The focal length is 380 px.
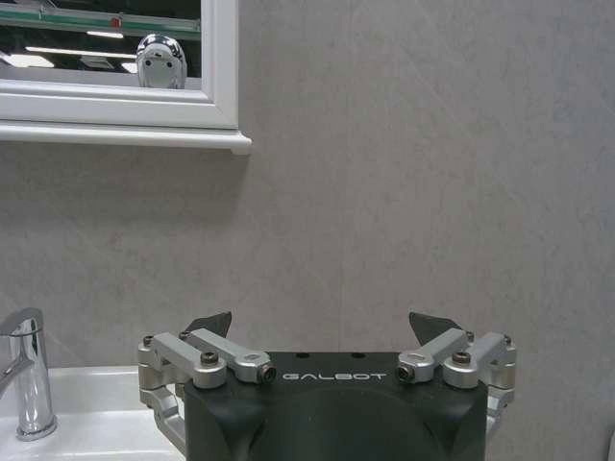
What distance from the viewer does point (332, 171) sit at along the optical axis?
642mm

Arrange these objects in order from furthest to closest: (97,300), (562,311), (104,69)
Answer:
(562,311)
(97,300)
(104,69)

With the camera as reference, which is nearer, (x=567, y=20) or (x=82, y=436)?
(x=82, y=436)

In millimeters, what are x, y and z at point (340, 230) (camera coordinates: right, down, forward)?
(68, -2, 657)

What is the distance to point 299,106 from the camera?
0.621 metres

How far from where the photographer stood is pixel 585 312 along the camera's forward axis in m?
0.743

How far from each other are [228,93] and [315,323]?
1.345 ft

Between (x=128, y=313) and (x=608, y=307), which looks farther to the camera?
(x=608, y=307)

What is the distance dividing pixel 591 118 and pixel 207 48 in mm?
702

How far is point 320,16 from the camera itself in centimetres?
60.8

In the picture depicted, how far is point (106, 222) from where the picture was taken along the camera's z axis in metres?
0.601

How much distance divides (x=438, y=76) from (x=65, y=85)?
57.6 cm

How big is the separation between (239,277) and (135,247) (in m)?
0.177

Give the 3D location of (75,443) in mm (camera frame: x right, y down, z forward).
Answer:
(-335, 314, 547)

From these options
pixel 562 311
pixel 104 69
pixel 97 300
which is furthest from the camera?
pixel 562 311

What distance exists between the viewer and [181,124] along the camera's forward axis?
0.496 metres

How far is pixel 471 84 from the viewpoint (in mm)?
656

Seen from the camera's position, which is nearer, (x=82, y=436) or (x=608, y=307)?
(x=82, y=436)

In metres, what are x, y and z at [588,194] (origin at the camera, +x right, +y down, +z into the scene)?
(0.555, -0.073, 0.712)

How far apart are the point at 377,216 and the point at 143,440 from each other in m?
0.517

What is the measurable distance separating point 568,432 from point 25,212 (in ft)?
3.643

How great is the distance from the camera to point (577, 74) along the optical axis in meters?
0.679

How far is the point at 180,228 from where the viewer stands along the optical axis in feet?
2.029
